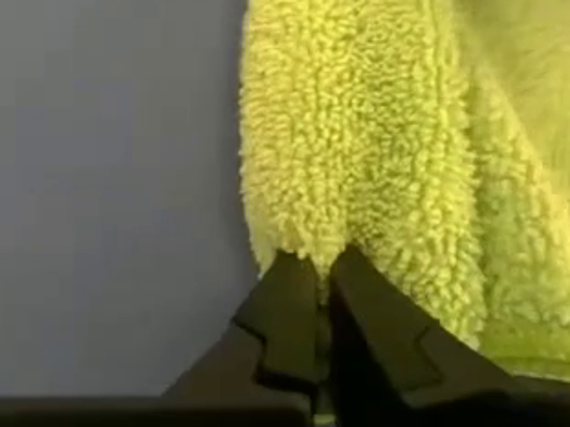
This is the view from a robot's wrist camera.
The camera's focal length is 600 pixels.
Question: between point (x=431, y=358) and point (x=79, y=237) which is further from camera
Answer: point (x=79, y=237)

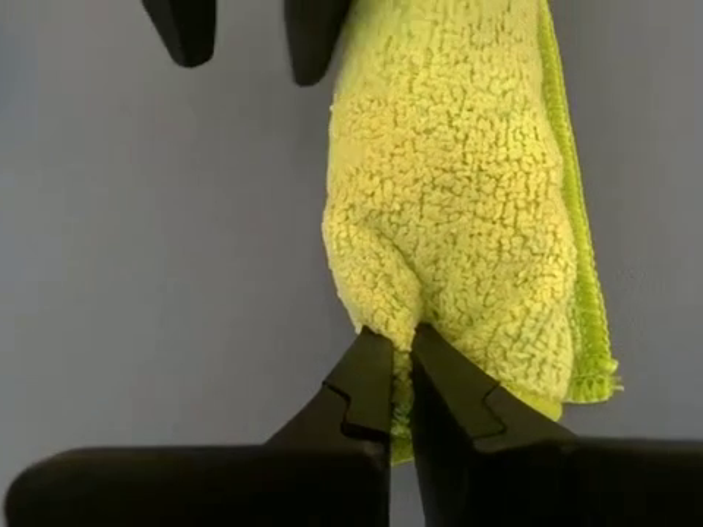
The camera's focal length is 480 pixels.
Question: between point (x=576, y=144) and point (x=388, y=122) which is further from camera
Answer: point (x=576, y=144)

